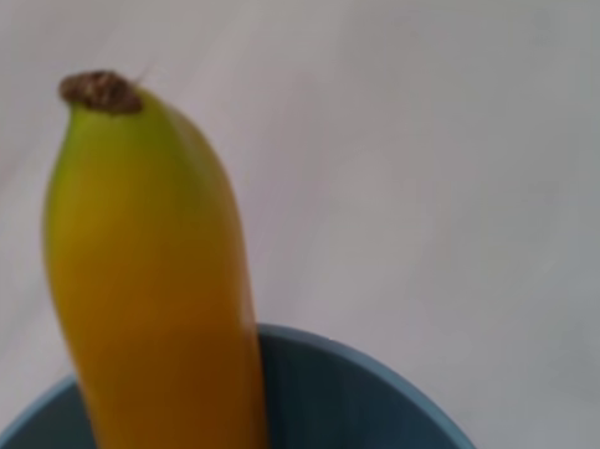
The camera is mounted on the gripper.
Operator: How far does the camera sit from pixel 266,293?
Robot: 32.8 centimetres
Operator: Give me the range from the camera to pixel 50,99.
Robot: 41.5 centimetres
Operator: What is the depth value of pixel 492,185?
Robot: 32.2 centimetres
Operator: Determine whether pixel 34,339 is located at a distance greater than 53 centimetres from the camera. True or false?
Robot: False
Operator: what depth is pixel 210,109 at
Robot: 38.2 centimetres
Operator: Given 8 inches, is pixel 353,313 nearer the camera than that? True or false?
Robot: False
